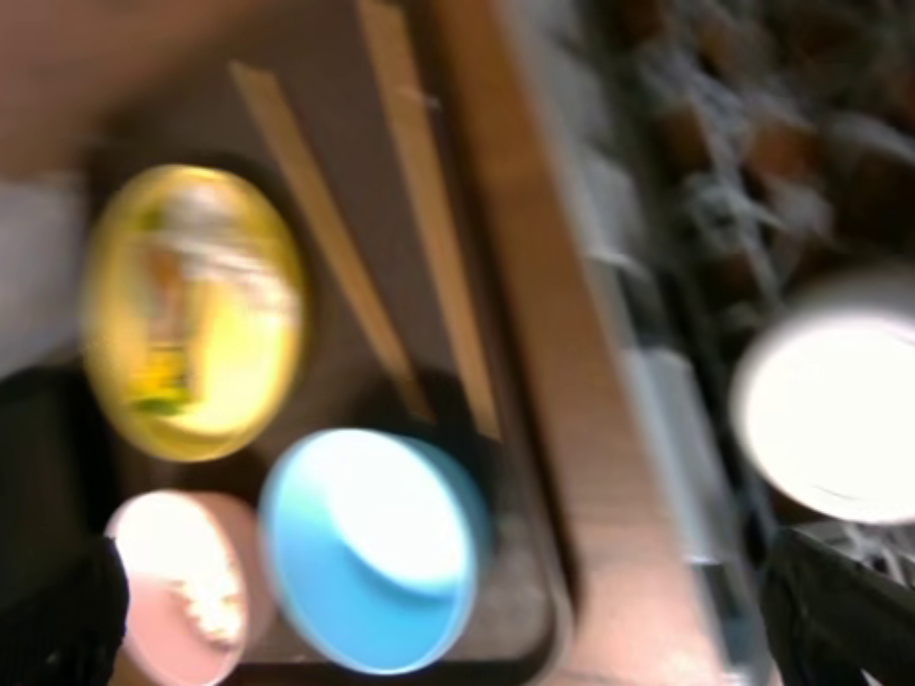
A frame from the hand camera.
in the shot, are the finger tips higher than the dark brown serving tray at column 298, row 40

no

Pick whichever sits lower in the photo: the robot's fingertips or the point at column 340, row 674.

the point at column 340, row 674

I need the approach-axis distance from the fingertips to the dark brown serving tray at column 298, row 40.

about 33.4 centimeters

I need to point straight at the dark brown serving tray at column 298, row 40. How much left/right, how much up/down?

left 7.8 centimeters, up 8.2 centimeters

